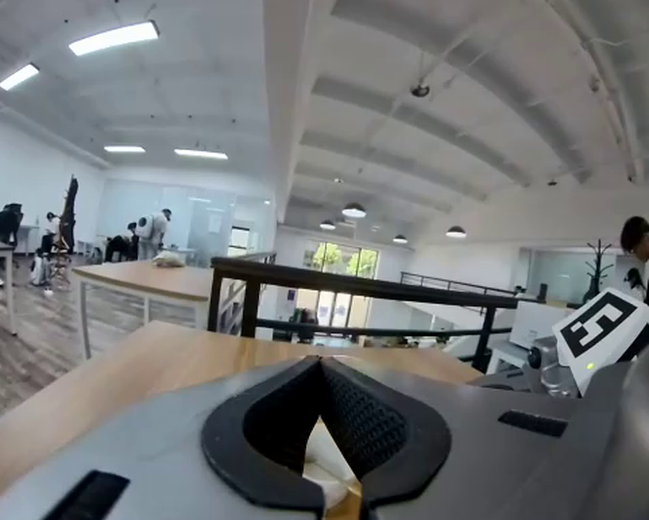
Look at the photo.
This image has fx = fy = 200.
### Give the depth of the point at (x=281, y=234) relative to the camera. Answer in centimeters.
581.1

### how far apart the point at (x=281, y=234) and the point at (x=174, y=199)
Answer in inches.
118.3

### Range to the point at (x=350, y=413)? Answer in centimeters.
7.6

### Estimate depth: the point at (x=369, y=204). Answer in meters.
5.970

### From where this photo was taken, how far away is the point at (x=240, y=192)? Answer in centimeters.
471.5

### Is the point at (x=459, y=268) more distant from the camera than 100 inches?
Yes.

